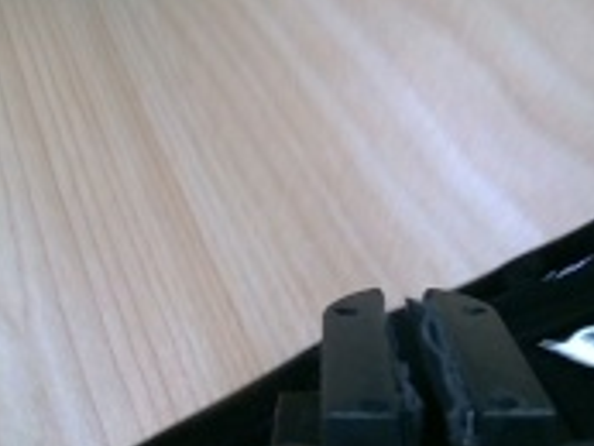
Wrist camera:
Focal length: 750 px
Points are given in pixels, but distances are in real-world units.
distance from the point at (245, 307) to the point at (245, 259)?
1.0 centimeters
The point at (245, 307) is how far from the camera?
13.9 centimeters
From the camera, how far is the point at (145, 77)?
17.3 centimeters
Give me the depth of the point at (66, 303).
14.4 centimeters
the depth at the point at (118, 60)?
17.8 centimeters
Please verify whether the lens is less than 36 centimeters from the point at (255, 104). Write 1 for yes and 0 for no.
1
Give me the range from the camera to the point at (245, 259).
14.4 centimeters
Less than 20 centimeters from the camera: is that where the point at (571, 176) is? Write 1 for yes and 0 for no.
1
